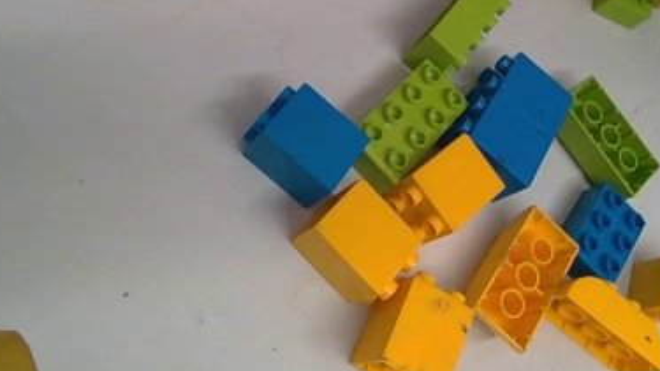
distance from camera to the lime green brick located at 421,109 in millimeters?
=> Approx. 331 millimetres.
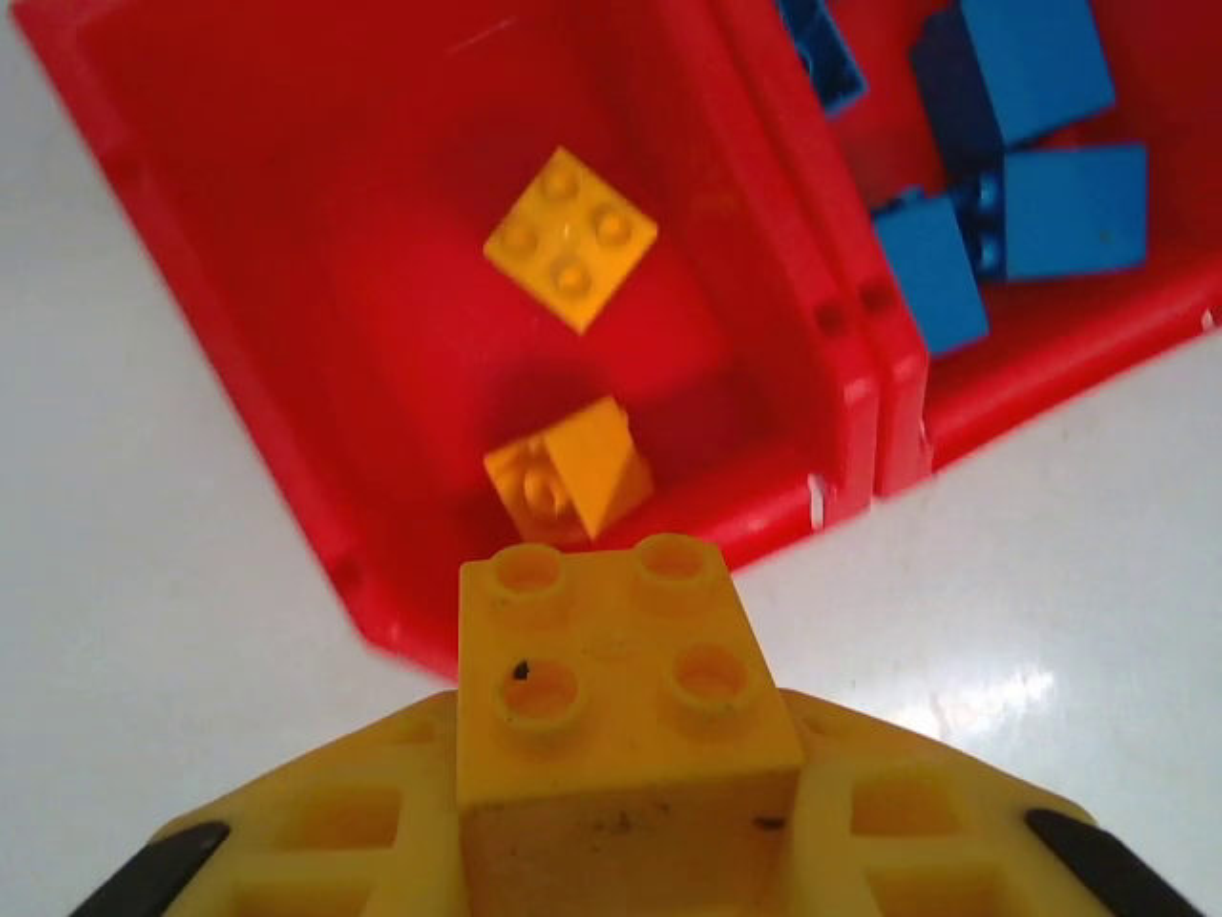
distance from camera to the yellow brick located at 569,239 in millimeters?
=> Approx. 185 millimetres.
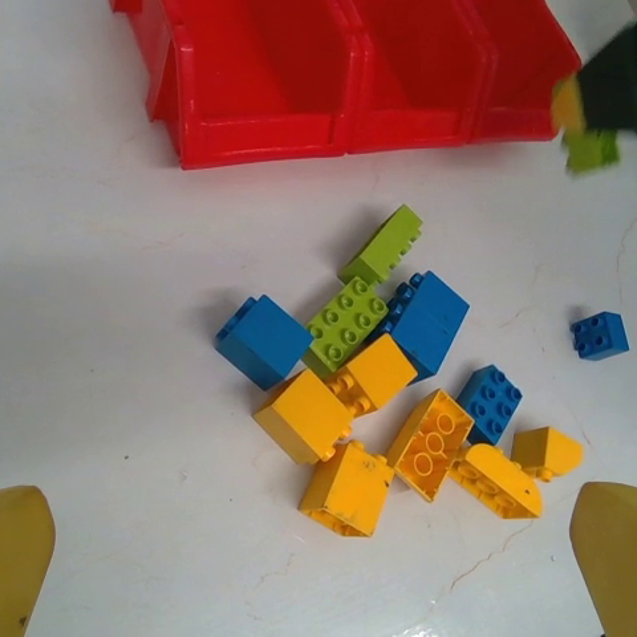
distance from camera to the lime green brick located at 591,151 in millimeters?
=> Approx. 327 millimetres.
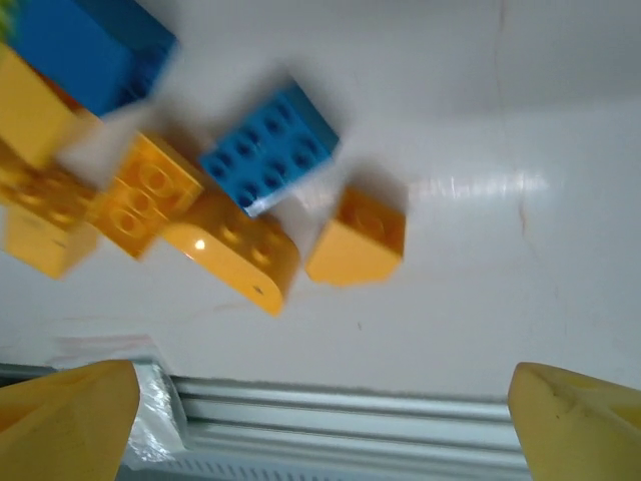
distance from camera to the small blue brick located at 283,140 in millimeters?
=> Approx. 147 millimetres.
